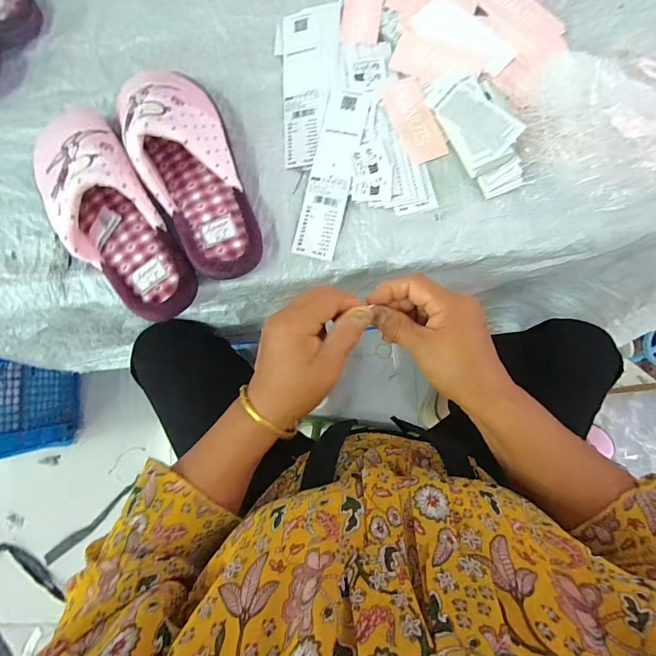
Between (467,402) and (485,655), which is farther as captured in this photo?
(467,402)

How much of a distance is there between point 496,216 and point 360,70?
0.218 meters

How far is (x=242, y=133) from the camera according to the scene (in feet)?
1.351

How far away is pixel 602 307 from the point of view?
535mm

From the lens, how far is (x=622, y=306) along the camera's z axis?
0.509 metres

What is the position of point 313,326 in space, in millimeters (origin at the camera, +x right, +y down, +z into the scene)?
(-11, -1, 291)

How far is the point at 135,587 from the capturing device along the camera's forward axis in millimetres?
250

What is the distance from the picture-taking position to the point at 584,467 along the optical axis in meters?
0.281

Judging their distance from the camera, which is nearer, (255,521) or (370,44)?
(255,521)

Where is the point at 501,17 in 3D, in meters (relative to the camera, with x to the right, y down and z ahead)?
(0.190, -0.339, 0.400)

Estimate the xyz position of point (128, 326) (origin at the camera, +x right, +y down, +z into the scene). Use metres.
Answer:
(-0.295, -0.002, 0.541)

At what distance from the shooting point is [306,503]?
0.885 feet

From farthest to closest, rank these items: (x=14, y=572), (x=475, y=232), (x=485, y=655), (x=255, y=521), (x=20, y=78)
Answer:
(x=14, y=572)
(x=20, y=78)
(x=475, y=232)
(x=255, y=521)
(x=485, y=655)

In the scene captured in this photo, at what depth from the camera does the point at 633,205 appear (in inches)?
14.19

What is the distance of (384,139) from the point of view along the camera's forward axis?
38.7 cm

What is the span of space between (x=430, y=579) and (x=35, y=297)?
1.479ft

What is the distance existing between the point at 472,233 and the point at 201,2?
42.0cm

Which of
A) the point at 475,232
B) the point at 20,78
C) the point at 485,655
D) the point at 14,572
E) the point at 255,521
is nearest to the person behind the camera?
the point at 485,655

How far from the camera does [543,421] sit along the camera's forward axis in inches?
11.27

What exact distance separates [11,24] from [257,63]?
28.8 centimetres

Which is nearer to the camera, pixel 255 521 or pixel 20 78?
pixel 255 521

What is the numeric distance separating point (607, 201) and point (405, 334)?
0.256m

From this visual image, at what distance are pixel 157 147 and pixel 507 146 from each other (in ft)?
1.158
